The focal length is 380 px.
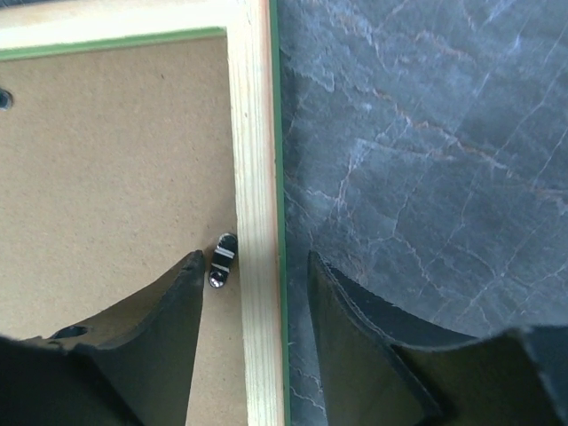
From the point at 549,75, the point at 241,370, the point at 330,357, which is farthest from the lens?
the point at 241,370

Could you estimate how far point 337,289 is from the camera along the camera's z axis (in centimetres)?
10.1

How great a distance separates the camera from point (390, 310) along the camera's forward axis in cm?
9.0

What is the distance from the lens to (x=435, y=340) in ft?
0.225

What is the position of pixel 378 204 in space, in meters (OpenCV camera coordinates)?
(0.036, -0.003, 0.151)

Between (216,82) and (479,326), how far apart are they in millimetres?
138

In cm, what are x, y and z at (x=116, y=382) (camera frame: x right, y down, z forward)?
(-2.5, 2.5, 5.4)

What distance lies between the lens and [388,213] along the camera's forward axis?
0.496 feet

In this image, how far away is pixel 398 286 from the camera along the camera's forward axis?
155 millimetres

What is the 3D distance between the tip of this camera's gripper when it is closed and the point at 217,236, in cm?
1.8

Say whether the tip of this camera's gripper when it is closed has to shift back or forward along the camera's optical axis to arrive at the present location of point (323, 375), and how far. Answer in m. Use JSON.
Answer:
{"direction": "back", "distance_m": 0.040}

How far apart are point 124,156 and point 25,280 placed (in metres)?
0.077

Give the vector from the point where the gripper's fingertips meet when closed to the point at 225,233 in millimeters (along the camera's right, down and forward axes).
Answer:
(-12, -9, 1)

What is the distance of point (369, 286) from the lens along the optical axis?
15.7 cm

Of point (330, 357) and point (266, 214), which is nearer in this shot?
point (330, 357)

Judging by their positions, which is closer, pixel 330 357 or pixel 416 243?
pixel 330 357

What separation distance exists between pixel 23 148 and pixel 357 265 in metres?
0.148

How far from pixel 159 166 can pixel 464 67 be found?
118 mm

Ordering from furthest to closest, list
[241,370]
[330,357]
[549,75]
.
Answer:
[241,370] > [549,75] > [330,357]

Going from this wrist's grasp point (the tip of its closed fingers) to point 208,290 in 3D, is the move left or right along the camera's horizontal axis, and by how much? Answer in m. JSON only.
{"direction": "left", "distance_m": 0.020}

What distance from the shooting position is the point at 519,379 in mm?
34

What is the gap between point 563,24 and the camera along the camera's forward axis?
0.436 ft

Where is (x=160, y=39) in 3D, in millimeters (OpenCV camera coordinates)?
(-45, -63, 136)

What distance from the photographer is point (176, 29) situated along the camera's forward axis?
0.424ft

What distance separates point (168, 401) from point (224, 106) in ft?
0.330
